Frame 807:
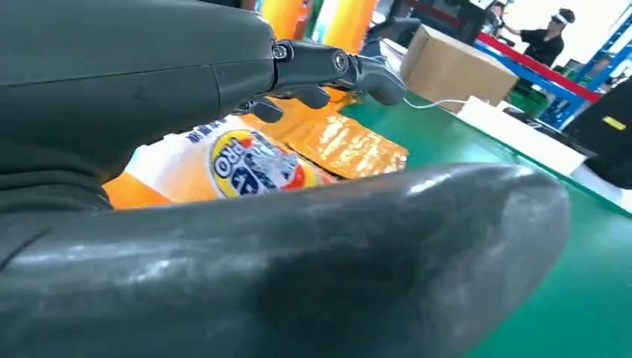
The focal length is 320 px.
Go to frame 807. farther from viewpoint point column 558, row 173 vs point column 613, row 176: point column 613, row 176
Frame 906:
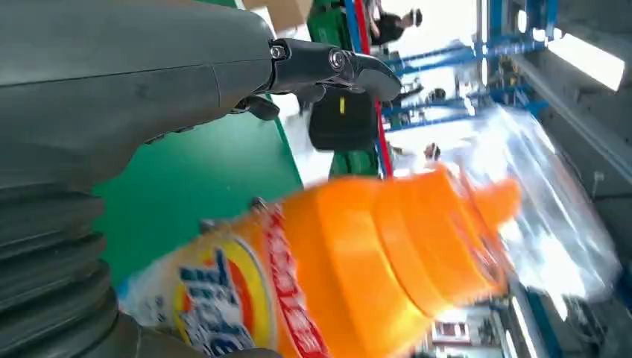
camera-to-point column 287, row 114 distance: 90.3 cm
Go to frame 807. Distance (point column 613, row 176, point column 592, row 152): 7.4 cm
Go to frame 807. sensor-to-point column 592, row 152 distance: 79.8 cm
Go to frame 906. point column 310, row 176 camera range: 104.1 cm
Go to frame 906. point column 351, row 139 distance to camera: 104.0 cm
